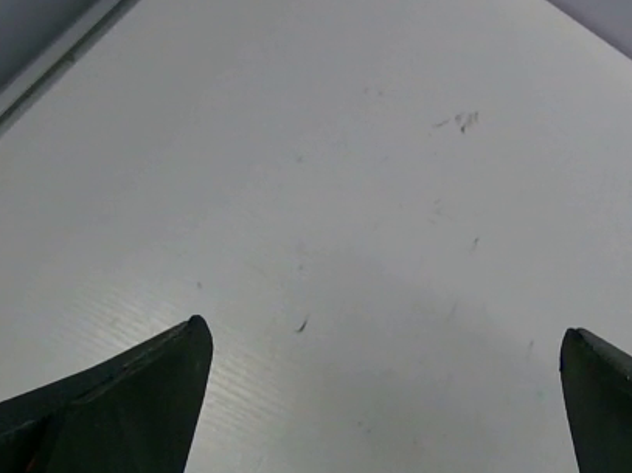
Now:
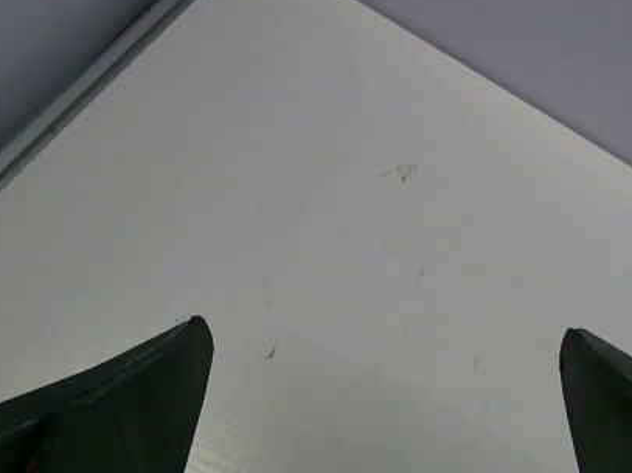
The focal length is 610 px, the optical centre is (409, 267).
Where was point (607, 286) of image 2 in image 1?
out of view
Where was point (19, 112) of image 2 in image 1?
[34, 35]
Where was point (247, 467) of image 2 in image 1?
[270, 452]
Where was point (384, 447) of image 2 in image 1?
[422, 436]
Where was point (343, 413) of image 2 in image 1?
[379, 396]
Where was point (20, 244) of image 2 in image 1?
[30, 190]
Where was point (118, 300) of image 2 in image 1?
[136, 257]
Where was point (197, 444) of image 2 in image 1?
[217, 423]
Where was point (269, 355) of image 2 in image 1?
[300, 328]
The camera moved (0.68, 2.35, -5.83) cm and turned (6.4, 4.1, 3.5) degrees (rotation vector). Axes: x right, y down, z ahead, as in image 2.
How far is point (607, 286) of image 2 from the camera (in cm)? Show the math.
Match in image 1: out of view, so can't triangulate
Depth by eye ~ 58.8 cm
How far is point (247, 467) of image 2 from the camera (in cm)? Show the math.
Match in image 1: (270, 452)
Lens distortion: small
With the camera's turn undone = (270, 452) rotated by (-6.4, -4.1, -3.5) degrees = (231, 544)
Disparity in y = 544 - 467 = 77 px
Pixels from centre = 544 - 267 = 277 px
Depth = (focal length * move down - pixels from centre * move ahead) / disparity = (610 * 2.35 - 277 * (-5.83)) / 77 = (1433.5 - (-1614.91)) / 77 = 3048.41 / 77 = 39.6 cm
